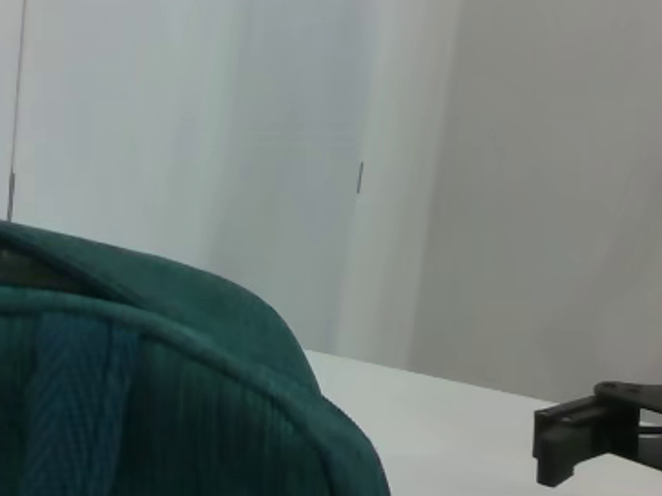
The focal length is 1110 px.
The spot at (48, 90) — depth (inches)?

30.5 in

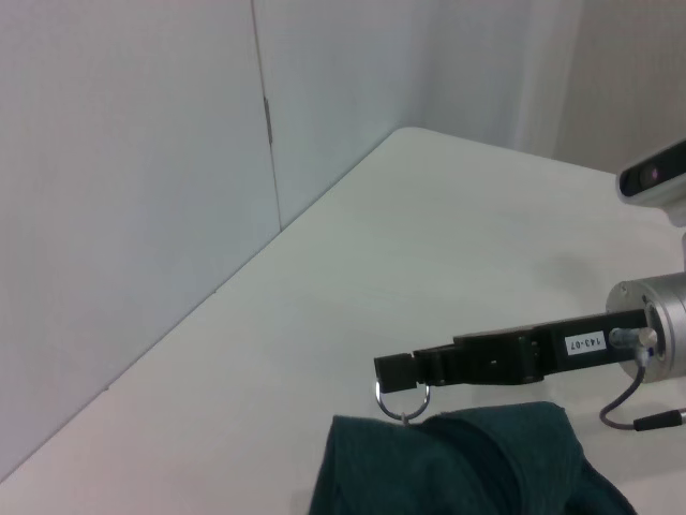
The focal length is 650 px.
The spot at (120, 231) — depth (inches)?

18.7 in

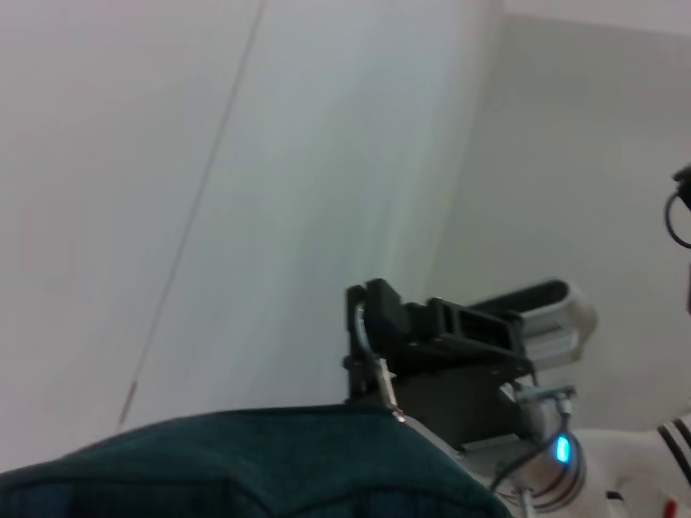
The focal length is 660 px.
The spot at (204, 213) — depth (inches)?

26.5 in

